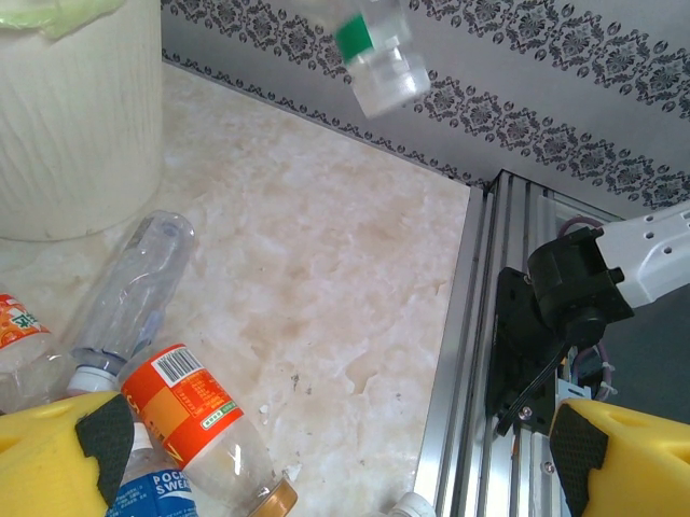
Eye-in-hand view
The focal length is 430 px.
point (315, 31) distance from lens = 62.2 cm
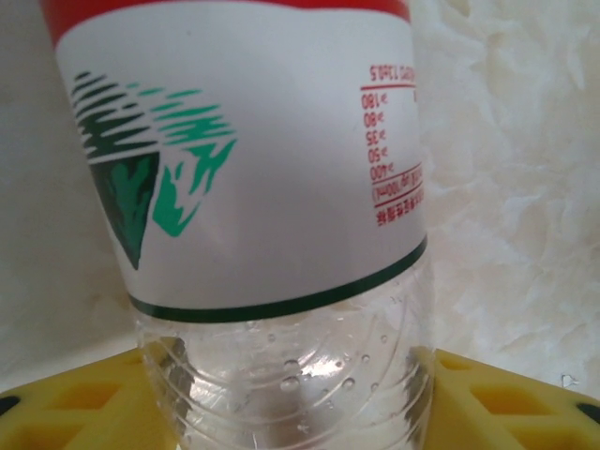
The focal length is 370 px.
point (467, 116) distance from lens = 13.6 cm
